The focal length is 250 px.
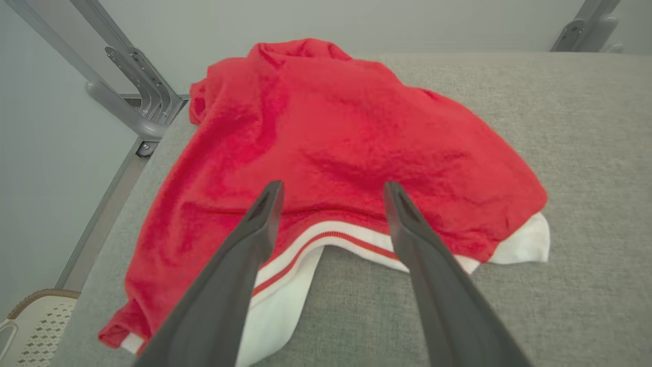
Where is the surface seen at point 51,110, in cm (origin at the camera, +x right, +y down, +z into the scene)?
(-48.4, -11.5, 41.3)

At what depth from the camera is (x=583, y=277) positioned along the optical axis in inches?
4.51

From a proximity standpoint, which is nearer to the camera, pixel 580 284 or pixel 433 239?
pixel 433 239

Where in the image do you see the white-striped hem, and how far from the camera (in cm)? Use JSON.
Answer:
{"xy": [326, 237], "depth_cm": 12.8}

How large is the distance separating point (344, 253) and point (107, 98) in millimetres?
616

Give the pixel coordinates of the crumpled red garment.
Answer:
[347, 148]

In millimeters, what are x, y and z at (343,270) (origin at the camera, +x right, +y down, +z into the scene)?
(10, 50, 133)

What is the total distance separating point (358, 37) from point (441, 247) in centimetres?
46.5

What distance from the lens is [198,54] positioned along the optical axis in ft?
1.73

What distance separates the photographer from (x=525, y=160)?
0.483 feet

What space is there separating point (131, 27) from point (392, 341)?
67.0 centimetres

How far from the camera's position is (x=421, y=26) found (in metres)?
0.42

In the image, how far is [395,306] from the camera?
121 millimetres

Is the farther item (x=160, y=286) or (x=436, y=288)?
(x=160, y=286)

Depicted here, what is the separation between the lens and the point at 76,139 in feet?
1.50

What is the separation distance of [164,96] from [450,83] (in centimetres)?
69.6

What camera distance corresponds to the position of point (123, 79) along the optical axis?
1.814 ft

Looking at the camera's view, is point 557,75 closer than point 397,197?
No

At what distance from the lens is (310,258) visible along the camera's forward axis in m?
0.13
